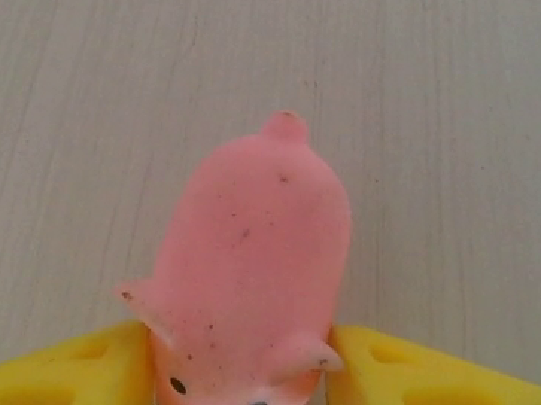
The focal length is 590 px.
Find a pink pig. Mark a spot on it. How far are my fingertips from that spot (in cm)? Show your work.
Where the fingertips would meet: pixel (240, 353), depth ~ 9.3 cm
Pink pig: pixel (245, 316), depth ~ 7.6 cm
Forward = object depth - fingertip depth = 7.6 - 9.3 = -1.7 cm
Right of the fingertips ~ 0.1 cm
Down from the fingertips ~ -1.1 cm
Total distance = sqrt(forward**2 + right**2 + down**2) = sqrt((-1.7)**2 + 0.1**2 + (-1.1)**2) = 2.0 cm
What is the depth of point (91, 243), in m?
0.111
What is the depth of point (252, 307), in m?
0.077
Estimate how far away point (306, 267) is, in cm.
8.1
